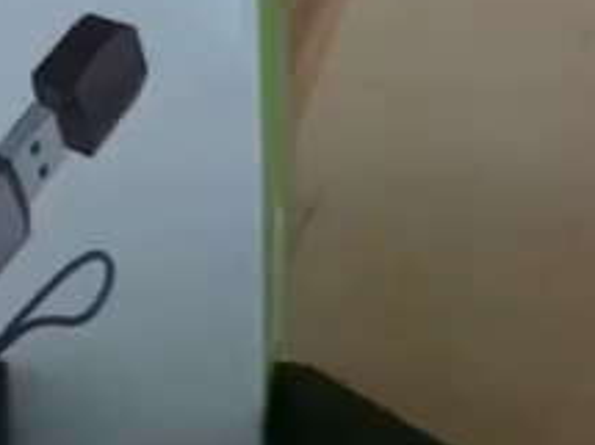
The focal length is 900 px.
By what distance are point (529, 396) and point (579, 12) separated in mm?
43

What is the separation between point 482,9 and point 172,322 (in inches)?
1.97

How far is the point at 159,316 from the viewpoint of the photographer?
0.096m

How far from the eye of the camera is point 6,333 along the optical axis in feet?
0.320

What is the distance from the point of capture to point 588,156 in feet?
0.357

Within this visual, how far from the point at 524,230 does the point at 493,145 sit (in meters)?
0.010

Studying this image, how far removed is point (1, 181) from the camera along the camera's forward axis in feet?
0.323

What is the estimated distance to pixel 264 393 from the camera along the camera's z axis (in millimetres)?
97

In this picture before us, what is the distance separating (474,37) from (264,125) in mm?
27

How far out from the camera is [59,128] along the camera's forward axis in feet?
0.325

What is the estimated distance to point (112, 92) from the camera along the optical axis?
0.326 ft

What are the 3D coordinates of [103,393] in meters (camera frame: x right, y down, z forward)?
(-0.021, 0.019, 0.096)

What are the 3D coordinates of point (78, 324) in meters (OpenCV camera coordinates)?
(-0.024, 0.011, 0.097)

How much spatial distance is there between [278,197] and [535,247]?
29 millimetres

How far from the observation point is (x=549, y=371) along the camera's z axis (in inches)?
4.27

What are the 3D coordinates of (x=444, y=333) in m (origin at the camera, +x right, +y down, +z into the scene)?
(0.016, 0.013, 0.110)

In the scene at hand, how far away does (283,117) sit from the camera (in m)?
0.109
